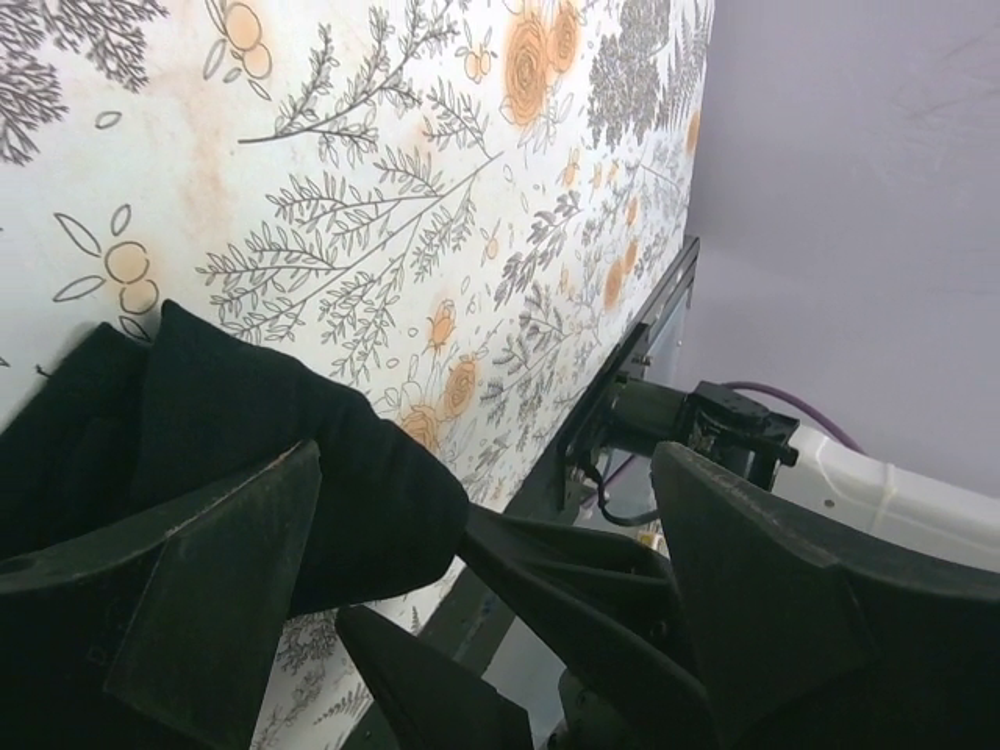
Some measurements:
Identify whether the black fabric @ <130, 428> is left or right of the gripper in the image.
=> left
